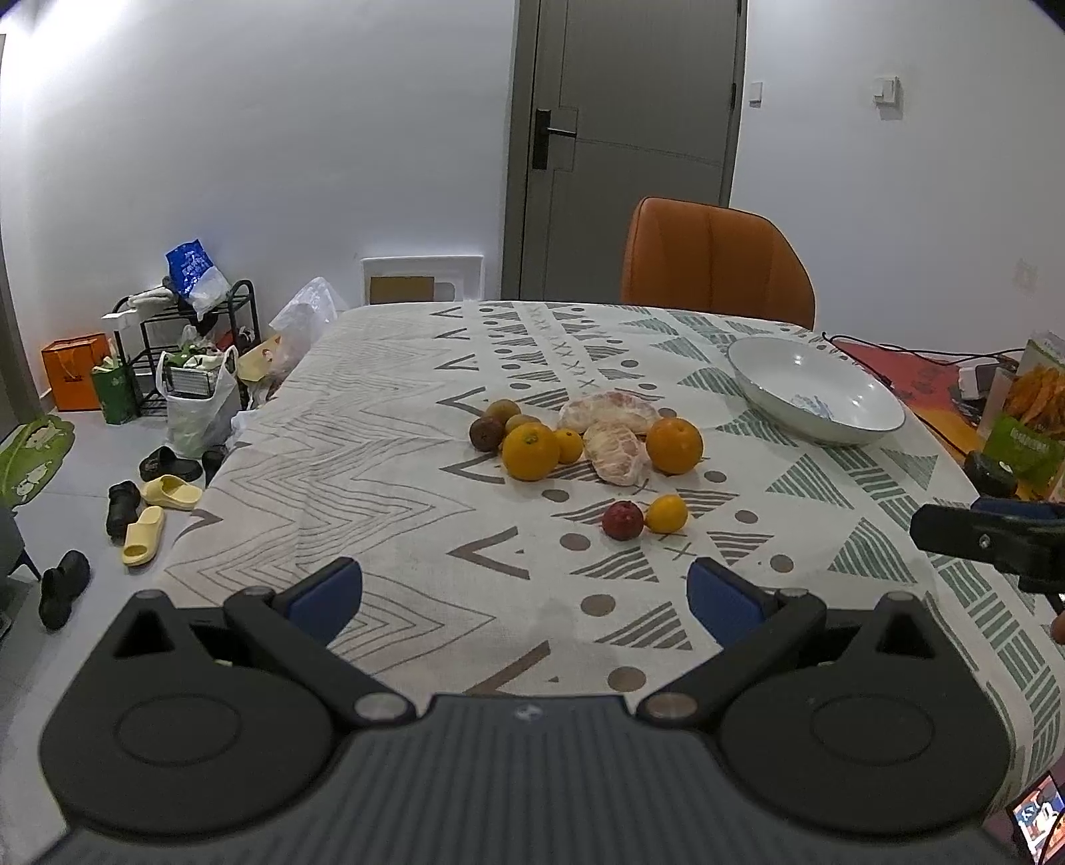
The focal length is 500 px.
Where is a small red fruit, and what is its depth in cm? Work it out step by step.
Pixel: (623, 521)
Edge pixels: (602, 520), (643, 520)
Apparent size = 643 − 602 = 41 px
Real size ≈ 2.5 cm
Depth = focal length × real size ÷ apparent size = 500 × 2.5 ÷ 41 = 30.5 cm
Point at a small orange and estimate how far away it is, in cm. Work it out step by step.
Pixel: (674, 442)
Edge pixels: (645, 446), (703, 446)
Apparent size = 703 − 645 = 58 px
Real size ≈ 4.3 cm
Depth = focal length × real size ÷ apparent size = 500 × 4.3 ÷ 58 = 37.1 cm
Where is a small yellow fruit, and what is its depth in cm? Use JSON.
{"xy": [667, 515], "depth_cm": 29.4}
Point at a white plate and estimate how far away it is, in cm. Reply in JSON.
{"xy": [819, 394], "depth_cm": 48.7}
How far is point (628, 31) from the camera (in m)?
1.32
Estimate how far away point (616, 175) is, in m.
1.65
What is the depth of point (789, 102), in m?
1.21
